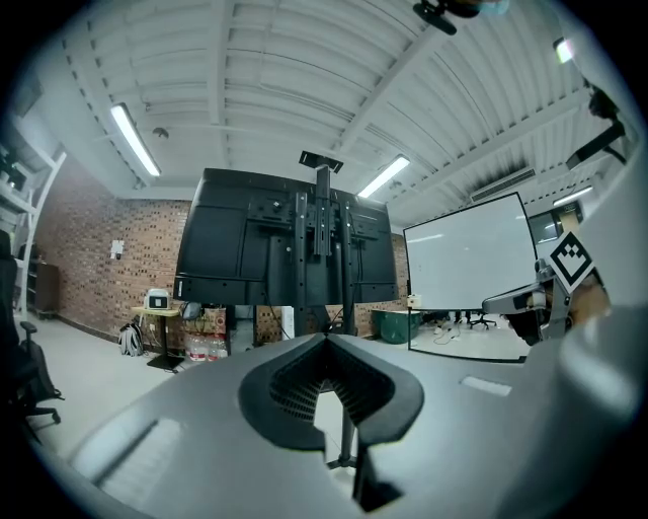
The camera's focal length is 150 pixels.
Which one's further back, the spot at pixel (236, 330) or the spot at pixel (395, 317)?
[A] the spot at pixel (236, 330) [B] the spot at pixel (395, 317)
B

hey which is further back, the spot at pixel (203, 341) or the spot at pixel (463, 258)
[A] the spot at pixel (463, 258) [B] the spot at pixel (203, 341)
B

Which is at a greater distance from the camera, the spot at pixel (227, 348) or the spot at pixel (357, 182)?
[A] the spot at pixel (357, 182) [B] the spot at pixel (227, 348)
A

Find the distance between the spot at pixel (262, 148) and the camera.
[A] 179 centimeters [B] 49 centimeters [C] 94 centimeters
A

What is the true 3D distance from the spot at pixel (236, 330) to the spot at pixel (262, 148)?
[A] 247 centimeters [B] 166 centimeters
A

